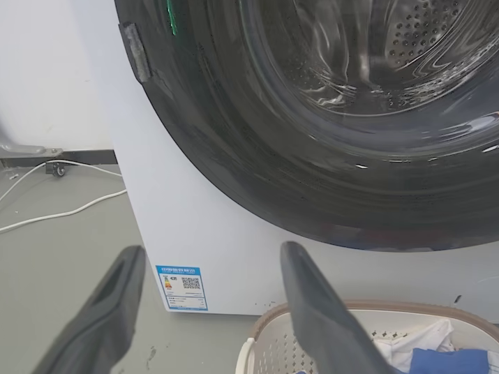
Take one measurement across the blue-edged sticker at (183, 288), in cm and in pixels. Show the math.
Physical size ≈ 6.6 cm
Endpoints: (162, 288), (203, 288)
Size in pixels = 203 − 162 = 41 px
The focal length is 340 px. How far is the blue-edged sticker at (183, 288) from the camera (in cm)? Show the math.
Distance from the camera = focal length × physical size / size in pixels = 340 × 6.6 / 41 = 54.7 cm
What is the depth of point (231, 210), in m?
0.426
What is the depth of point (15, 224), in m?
0.899
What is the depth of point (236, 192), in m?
0.365
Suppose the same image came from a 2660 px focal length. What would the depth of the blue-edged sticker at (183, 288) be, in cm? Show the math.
Distance from the camera = focal length × physical size / size in pixels = 2660 × 6.6 / 41 = 428.2 cm
